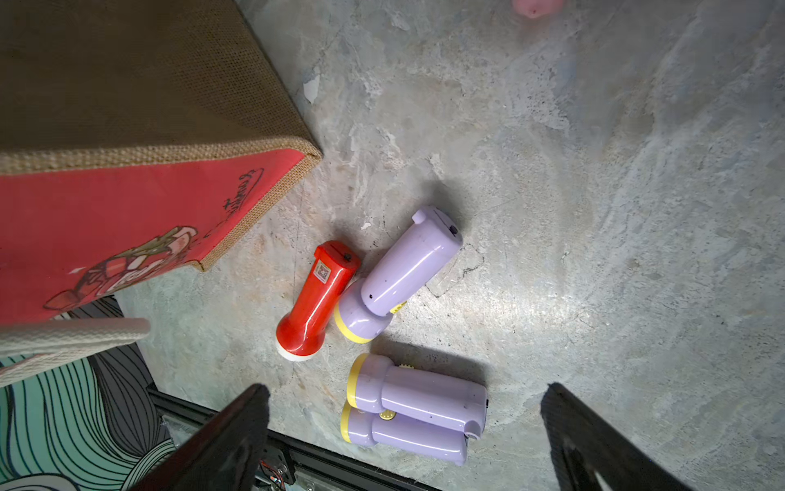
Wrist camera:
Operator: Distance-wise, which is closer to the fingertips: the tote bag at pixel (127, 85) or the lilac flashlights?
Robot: The lilac flashlights.
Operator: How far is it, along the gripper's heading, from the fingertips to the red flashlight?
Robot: Approx. 13 centimeters.
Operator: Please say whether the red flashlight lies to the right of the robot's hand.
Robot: No.
